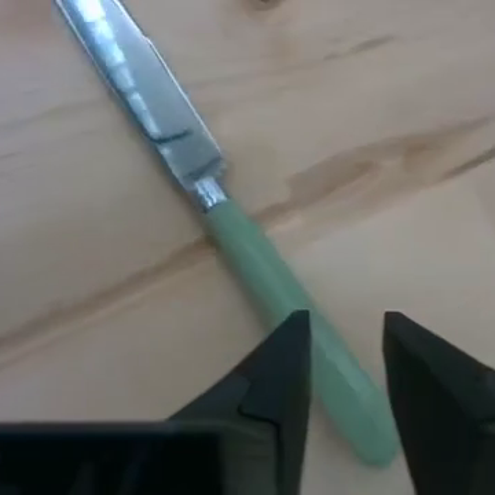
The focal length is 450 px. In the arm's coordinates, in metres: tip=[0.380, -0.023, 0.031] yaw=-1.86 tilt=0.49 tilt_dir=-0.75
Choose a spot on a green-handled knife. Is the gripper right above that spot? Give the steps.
Green-handled knife: pixel (125, 55)
Going straight down, the gripper lands at: (310, 319)
Gap right in the picture ≈ -0.062 m
Gap up in the picture ≈ 0.085 m
Picture right, in the arm's axes = (cos(yaw), sin(yaw)) = (cos(-1.86), sin(-1.86)) = (-0.285, -0.958)
Picture up, in the arm's axes = (-sin(yaw), cos(yaw)) = (0.958, -0.285)
Move = gap right × picture right + gap up × picture up = -0.062 × (-0.285, -0.958) + 0.085 × (0.958, -0.285) = (0.099, 0.035) m
Goal = tip + move = (0.380, -0.023) + (0.099, 0.035) = (0.479, 0.012) m
Length of the move = √(0.099² + 0.035²) = 0.105 m
Lined up (within 0.02 m)? 0.105 ≥ 0.02, so no
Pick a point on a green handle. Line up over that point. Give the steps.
Green handle: pixel (354, 399)
Going straight down, the gripper lands at: (310, 319)
Gap right in the picture ≈ 0.013 m
Gap up in the picture ≈ -0.025 m
Picture right, in the arm's axes = (cos(yaw), sin(yaw)) = (cos(-1.86), sin(-1.86)) = (-0.285, -0.958)
Picture up, in the arm's axes = (-sin(yaw), cos(yaw)) = (0.958, -0.285)
Move = gap right × picture right + gap up × picture up = 0.013 × (-0.285, -0.958) + (-0.025) × (0.958, -0.285) = (-0.028, -0.005) m
Goal = tip + move = (0.380, -0.023) + (-0.028, -0.005) = (0.352, -0.028) m
Length of the move = √((-0.028)² + (-0.005)²) = 0.028 m
Lined up already (within 0.02 m)? 0.028 ≥ 0.02, so no
